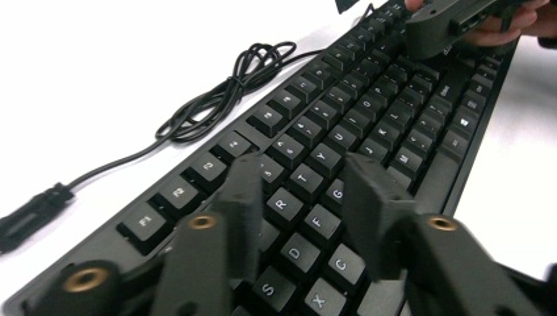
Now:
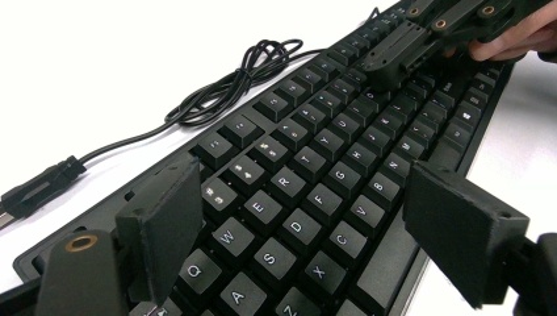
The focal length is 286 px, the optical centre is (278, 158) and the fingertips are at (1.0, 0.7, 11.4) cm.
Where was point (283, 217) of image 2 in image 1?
[281, 243]
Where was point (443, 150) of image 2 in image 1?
[441, 161]
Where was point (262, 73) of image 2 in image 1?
[255, 79]
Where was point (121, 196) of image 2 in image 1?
[115, 227]
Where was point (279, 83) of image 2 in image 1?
[272, 94]
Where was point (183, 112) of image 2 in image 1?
[175, 127]
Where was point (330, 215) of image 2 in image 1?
[328, 238]
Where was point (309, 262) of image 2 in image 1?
[309, 290]
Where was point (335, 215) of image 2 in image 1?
[334, 237]
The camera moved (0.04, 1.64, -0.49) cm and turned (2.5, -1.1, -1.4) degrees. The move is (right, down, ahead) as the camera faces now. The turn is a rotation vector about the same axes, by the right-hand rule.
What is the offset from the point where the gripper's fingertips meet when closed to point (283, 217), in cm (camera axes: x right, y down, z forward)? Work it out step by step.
Match in image 1: (281, 243)
Lens distortion: small
Without the rotation = (281, 243) rotated by (-2.5, 1.1, 1.4) degrees = (284, 257)
Parallax in y = 257 - 217 = 40 px
Pixels from centre = 257 - 158 = 99 px
Depth = (focal length * move down - pixels from centre * move ahead) / parallax = (286 * 1.64 - 99 * (-0.49)) / 40 = (469.04 - (-48.51)) / 40 = 517.55 / 40 = 12.9 cm
Right of the camera = (x - centre x) * depth / focal length = (283 - 278) * 12.9 / 286 = 0.2 cm
Down from the camera = (y - centre y) * depth / focal length = (217 - 158) * 12.9 / 286 = 2.7 cm
Offset = (right, down, depth) - fingertips = (0.2, 2.7, 12.9) - (1.0, 0.7, 11.4) = (-0.8, 2.0, 1.5) cm
Between the fingers? no
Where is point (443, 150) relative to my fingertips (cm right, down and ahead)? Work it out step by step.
Match in image 1: (441, 161)
Lens distortion: small
Without the rotation = (441, 161) rotated by (-2.5, 1.1, 1.4) degrees = (448, 178)
Parallax in y = 178 - 150 = 28 px
Pixels from centre = 178 - 158 = 20 px
Depth = (focal length * move down - pixels from centre * move ahead) / parallax = (286 * 1.64 - 20 * (-0.49)) / 28 = (469.04 - (-9.8)) / 28 = 478.84 / 28 = 17.1 cm
Right of the camera = (x - centre x) * depth / focal length = (443 - 278) * 17.1 / 286 = 9.9 cm
Down from the camera = (y - centre y) * depth / focal length = (150 - 158) * 17.1 / 286 = -0.5 cm
Offset = (right, down, depth) - fingertips = (9.9, -0.5, 17.1) - (1.0, 0.7, 11.4) = (8.9, -1.2, 5.7) cm
Between the fingers? no
